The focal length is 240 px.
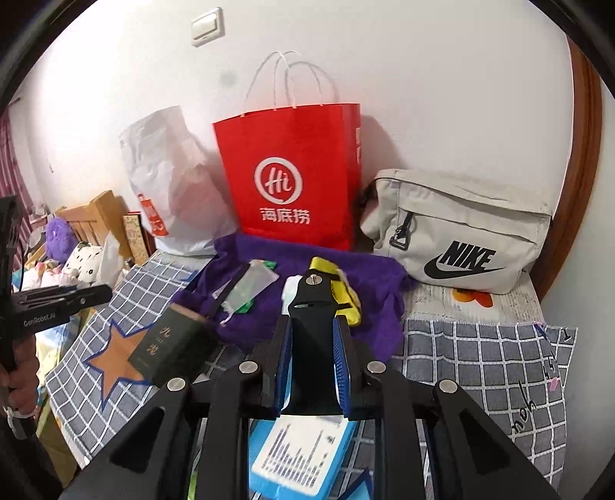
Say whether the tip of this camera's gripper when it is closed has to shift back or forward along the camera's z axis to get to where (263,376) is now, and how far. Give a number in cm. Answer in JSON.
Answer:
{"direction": "back", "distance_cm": 5.7}

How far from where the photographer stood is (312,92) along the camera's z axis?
1.201ft

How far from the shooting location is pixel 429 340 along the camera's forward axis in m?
0.29

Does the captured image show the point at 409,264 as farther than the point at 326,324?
Yes

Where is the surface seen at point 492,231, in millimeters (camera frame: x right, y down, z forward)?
(282, -47, 290)

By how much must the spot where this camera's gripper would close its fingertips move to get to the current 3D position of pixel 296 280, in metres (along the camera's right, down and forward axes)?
(-0.022, -0.013, 0.178)

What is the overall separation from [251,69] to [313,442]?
1.967 feet

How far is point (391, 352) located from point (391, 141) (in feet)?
1.19

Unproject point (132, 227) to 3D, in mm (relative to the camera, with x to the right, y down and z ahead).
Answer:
(-737, -140, 753)

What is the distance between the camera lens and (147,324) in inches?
14.11

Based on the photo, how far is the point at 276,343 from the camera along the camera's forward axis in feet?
0.29

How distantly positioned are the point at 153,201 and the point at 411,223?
1.537 ft

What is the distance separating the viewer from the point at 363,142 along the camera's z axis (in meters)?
0.40

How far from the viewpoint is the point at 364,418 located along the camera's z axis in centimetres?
6.3

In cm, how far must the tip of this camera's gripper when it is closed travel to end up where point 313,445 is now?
13.6

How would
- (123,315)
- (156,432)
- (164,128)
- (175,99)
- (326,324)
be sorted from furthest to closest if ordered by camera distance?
(175,99)
(123,315)
(164,128)
(326,324)
(156,432)

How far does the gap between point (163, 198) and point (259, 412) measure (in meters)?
0.44

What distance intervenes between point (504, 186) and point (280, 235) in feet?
1.46

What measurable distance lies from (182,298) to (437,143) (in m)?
0.54

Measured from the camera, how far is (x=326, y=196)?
36.8 cm

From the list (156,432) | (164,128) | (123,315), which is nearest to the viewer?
(156,432)

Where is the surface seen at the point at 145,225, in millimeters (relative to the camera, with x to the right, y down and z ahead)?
(-413, -89, 474)

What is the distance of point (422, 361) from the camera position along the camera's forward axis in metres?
0.27

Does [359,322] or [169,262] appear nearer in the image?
[359,322]

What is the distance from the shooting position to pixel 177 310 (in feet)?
0.99

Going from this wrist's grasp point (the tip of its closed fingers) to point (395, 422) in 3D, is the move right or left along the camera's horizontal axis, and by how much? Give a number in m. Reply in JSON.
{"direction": "right", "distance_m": 0.021}

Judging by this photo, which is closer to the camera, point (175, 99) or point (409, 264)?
point (409, 264)
